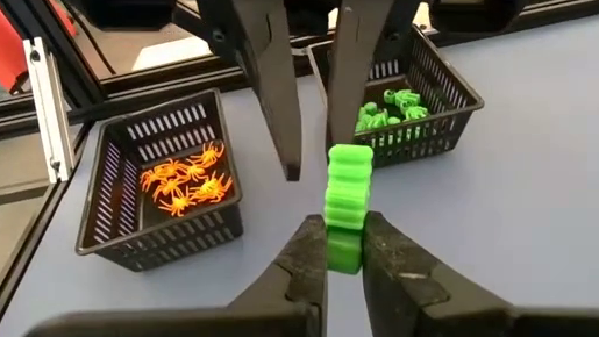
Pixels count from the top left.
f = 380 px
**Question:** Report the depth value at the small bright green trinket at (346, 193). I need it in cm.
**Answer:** ~9.5 cm

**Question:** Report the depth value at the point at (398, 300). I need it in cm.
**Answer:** ~7.2 cm

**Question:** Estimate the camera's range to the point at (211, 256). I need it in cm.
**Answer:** ~28.5 cm

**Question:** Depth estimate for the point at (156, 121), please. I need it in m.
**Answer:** ~0.356 m

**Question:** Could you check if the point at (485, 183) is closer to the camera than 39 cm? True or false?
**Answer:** True

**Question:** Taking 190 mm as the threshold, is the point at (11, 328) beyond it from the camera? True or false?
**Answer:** True

